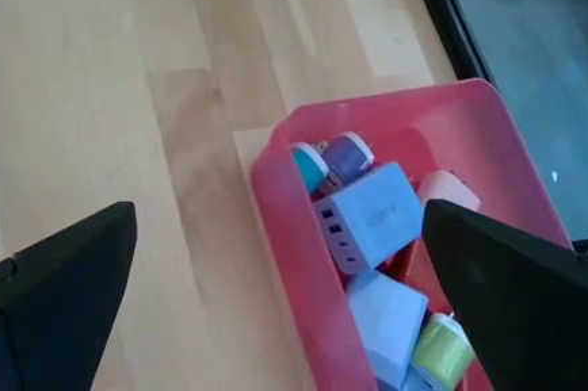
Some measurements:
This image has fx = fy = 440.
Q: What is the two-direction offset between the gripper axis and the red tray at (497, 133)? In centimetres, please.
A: You'd move 17.1 cm to the right and 4.6 cm down.
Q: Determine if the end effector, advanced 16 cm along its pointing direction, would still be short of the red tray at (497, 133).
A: yes
